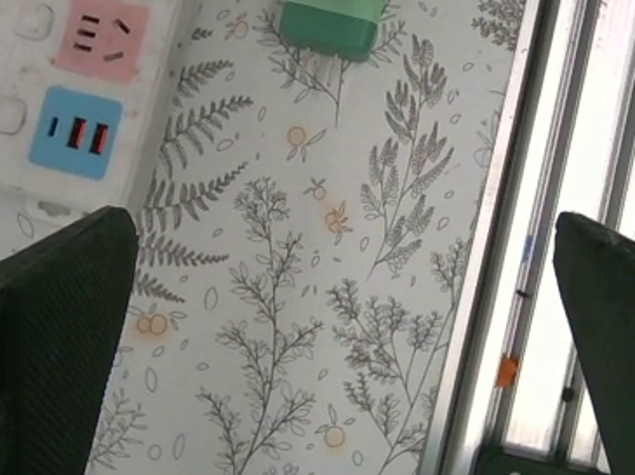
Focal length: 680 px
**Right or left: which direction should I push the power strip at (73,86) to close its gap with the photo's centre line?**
Right.

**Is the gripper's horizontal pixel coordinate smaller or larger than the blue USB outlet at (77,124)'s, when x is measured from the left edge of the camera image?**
Larger.

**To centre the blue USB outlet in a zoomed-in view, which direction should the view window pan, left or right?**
Left.

